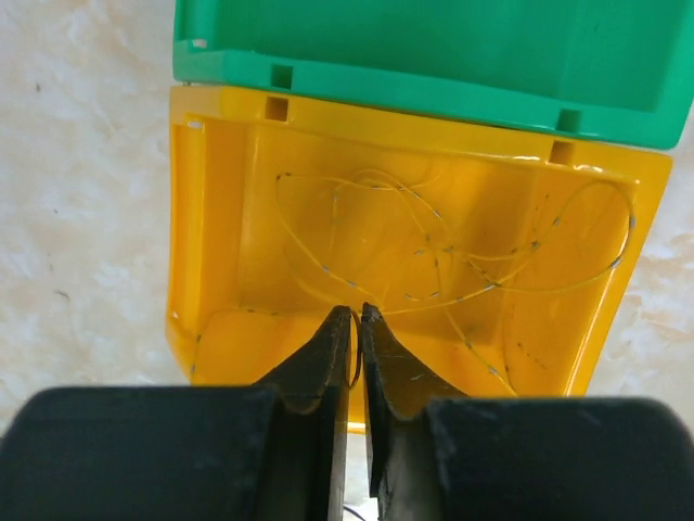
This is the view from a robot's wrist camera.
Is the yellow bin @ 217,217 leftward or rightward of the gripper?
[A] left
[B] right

[A] left

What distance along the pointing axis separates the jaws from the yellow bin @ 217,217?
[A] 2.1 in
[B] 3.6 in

[A] 2.1 in

